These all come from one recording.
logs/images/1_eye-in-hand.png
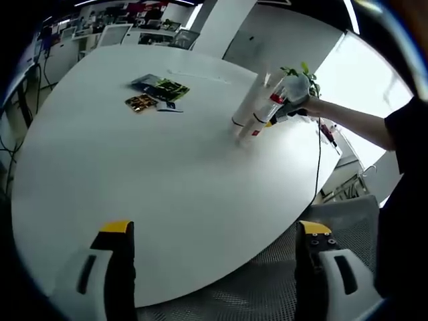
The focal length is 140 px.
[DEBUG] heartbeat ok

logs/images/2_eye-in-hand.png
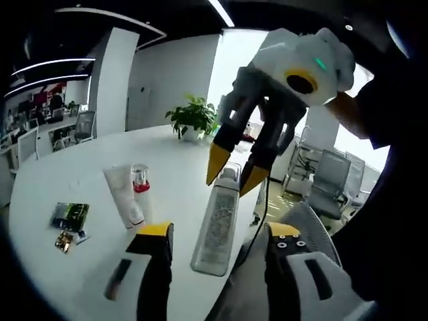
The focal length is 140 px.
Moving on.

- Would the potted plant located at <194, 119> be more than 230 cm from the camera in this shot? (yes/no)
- No.
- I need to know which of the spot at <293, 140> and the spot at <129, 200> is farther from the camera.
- The spot at <293, 140>.
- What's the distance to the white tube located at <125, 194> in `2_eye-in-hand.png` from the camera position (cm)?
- Approx. 23.1 cm.
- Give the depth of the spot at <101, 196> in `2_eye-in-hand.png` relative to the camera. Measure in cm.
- Approx. 34.8 cm.
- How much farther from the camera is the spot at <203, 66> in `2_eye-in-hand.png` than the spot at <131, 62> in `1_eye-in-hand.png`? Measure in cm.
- 187.0 cm.
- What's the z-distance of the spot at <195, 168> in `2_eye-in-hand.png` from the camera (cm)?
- Approx. 67.1 cm.
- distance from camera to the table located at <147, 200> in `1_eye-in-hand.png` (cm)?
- Approx. 16.6 cm.
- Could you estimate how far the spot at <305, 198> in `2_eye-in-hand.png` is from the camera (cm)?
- Approx. 123.0 cm.
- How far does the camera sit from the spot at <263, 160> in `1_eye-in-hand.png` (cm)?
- Approx. 32.2 cm.
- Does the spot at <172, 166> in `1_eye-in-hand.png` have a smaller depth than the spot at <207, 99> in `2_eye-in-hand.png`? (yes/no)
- Yes.
